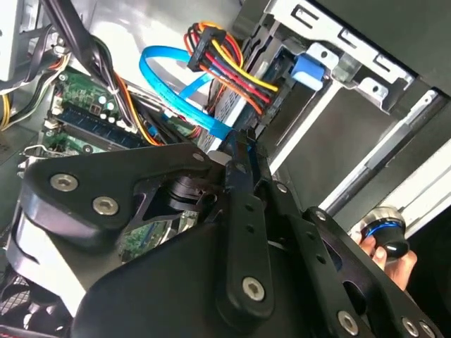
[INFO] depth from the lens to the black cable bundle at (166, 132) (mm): 260
